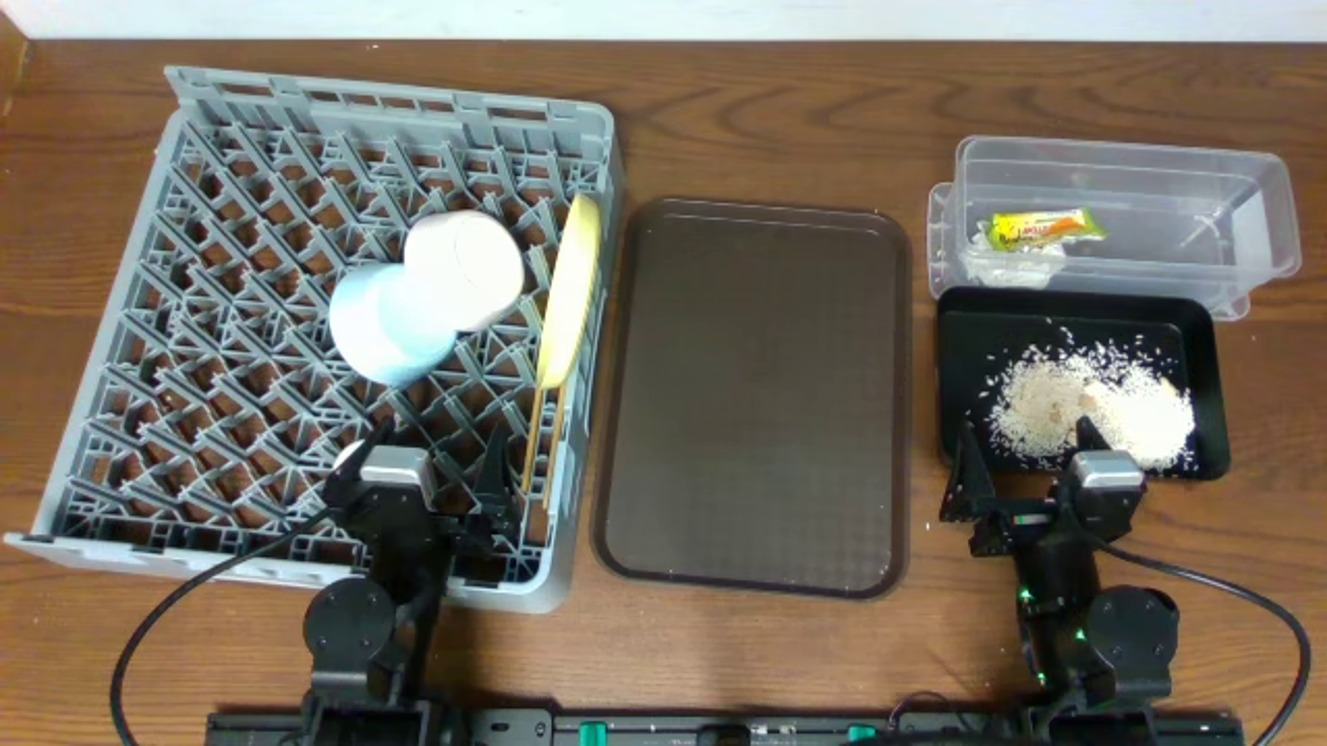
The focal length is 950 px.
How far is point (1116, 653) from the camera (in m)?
0.586
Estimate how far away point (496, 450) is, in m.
0.723
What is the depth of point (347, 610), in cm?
59.4
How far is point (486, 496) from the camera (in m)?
0.691
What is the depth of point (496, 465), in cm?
71.2
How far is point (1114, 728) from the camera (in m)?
0.641
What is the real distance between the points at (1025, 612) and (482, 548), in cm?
40.4
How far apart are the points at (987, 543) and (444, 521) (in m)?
0.405
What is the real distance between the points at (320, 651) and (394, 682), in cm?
7.5
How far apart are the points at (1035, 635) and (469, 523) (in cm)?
41.5
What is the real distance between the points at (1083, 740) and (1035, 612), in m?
0.091
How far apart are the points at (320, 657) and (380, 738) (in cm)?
8.7
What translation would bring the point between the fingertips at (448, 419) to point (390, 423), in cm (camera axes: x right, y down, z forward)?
-4.6, 0.3, -0.3
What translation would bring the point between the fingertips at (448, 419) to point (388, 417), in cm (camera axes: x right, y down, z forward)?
-4.6, -0.2, -0.8
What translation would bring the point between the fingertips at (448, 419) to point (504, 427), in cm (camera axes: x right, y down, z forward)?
4.7, 0.6, -1.5
